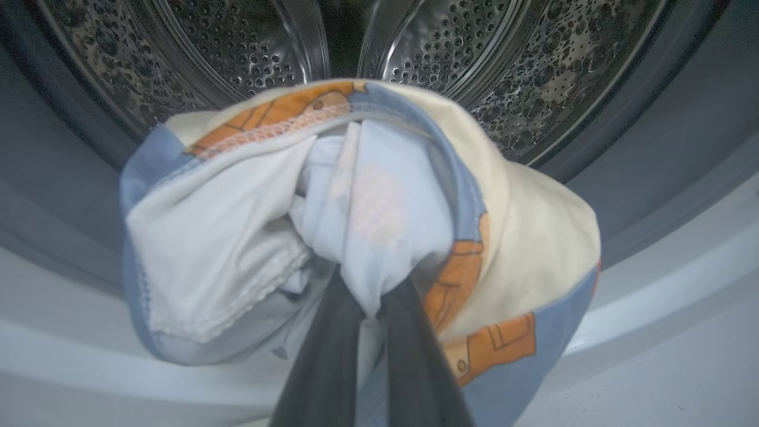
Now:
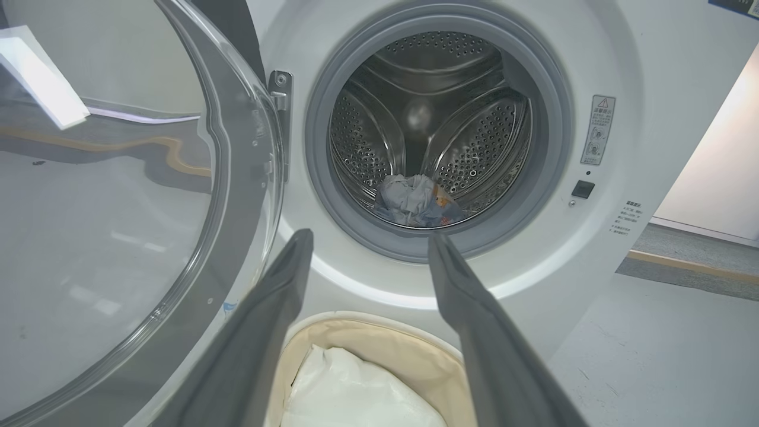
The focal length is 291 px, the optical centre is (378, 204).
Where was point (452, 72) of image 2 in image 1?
out of view
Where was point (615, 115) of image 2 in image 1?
out of view
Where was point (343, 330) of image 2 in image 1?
out of view
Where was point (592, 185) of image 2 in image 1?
out of view
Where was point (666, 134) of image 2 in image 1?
out of view
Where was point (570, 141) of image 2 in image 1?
out of view
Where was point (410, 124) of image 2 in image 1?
out of view
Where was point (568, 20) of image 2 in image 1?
out of view
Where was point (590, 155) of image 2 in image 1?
out of view
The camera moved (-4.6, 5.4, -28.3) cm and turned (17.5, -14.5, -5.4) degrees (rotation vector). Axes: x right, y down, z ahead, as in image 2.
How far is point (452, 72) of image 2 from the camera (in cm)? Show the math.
Same point in image 1: out of view, so can't triangulate
Estimated depth ≈ 59.4 cm
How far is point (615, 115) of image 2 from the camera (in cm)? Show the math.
Same point in image 1: out of view, so can't triangulate
Estimated depth ≈ 31.3 cm
